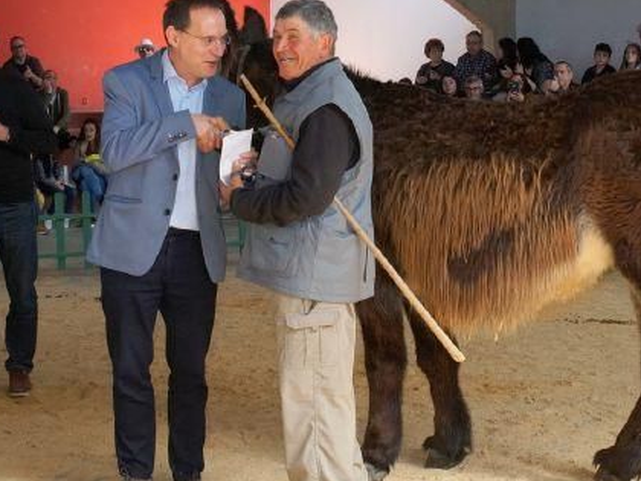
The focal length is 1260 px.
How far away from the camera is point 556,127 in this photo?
495cm

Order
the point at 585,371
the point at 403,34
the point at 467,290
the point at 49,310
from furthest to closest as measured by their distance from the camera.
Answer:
the point at 403,34 > the point at 49,310 > the point at 585,371 > the point at 467,290

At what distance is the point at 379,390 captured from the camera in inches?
209

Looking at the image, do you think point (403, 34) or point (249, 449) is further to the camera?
point (403, 34)

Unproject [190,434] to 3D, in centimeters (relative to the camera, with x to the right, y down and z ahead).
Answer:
(-48, 71, 468)

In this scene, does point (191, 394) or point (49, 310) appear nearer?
point (191, 394)

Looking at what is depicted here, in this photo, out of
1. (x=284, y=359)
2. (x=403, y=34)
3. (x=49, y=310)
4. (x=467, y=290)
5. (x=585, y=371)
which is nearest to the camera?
(x=284, y=359)

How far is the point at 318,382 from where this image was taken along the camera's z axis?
4.21 metres

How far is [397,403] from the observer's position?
209 inches

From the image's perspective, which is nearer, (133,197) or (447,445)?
(133,197)

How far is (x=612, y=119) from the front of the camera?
482 cm

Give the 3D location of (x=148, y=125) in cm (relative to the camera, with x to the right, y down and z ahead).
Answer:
(-59, -39, 435)

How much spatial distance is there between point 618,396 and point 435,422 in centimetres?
160

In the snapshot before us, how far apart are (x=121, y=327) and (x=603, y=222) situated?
6.09 ft

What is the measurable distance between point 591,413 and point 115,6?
1642 cm

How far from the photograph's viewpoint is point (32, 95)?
21.5 feet

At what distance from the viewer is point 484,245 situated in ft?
16.4

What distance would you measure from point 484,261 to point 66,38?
16.6m

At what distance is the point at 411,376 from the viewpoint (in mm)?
7201

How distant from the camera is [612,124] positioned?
481 cm

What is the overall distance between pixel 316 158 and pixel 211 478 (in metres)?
1.70

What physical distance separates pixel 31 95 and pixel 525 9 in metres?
13.9

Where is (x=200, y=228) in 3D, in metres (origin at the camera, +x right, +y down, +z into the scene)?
(-0.43, -0.05, 4.57)
